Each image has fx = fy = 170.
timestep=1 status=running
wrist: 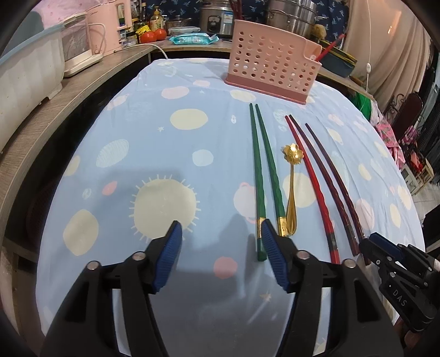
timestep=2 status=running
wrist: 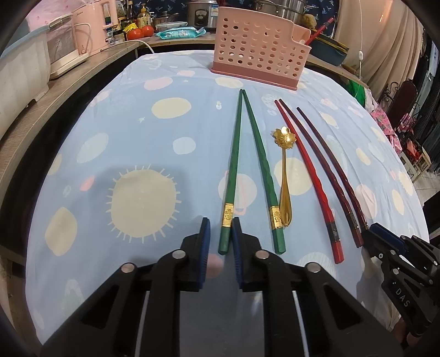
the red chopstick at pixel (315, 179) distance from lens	6 in
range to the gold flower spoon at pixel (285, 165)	7 in
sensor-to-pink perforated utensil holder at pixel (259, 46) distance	9 in
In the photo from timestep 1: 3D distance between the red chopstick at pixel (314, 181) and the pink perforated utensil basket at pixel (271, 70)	9 in
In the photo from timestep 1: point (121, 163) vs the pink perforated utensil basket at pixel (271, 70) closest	point (121, 163)
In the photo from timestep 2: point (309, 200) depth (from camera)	6 in
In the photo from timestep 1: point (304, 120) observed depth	10 in
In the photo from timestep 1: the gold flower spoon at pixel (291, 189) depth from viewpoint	7 in
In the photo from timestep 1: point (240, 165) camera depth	7 in
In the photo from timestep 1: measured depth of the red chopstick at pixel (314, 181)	7 in
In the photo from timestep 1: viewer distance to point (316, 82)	17 in
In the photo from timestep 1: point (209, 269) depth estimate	5 in
